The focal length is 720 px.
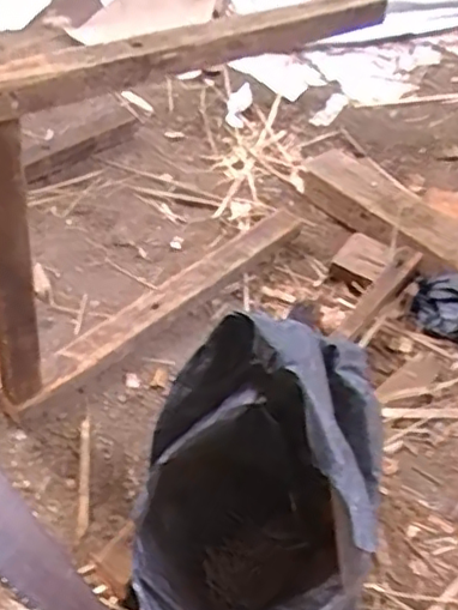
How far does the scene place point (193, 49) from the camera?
480mm

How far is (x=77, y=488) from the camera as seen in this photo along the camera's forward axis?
55.9 cm

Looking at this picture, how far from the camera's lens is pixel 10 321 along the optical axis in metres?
0.52

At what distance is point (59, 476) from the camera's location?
0.56 metres

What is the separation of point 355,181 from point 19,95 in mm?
480

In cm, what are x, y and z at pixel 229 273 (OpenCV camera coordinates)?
(0.0, -3.0, 70.5)

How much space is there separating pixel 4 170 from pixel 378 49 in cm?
72.8

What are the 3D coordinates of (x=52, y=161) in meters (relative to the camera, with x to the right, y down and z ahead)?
(-0.200, -0.162, 0.804)

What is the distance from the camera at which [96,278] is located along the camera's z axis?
723 mm

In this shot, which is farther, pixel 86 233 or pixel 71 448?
pixel 86 233

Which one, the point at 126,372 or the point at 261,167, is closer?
the point at 126,372

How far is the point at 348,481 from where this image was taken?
412 millimetres

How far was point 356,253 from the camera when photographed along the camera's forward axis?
29.83 inches

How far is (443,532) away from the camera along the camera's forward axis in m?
0.57

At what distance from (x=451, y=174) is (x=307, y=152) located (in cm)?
17.8

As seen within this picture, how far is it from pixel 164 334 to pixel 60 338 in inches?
3.84

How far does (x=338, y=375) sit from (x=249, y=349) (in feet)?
0.20

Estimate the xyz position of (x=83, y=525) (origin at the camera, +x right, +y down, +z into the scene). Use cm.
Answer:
(-11.0, 16.5, 54.0)

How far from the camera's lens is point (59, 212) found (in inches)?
30.93

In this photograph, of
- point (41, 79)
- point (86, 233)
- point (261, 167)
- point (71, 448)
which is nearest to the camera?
point (41, 79)

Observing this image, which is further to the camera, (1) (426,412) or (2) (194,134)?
(2) (194,134)

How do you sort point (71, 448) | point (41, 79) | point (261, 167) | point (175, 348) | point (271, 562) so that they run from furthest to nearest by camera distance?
point (261, 167)
point (175, 348)
point (71, 448)
point (271, 562)
point (41, 79)

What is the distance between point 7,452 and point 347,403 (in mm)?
281
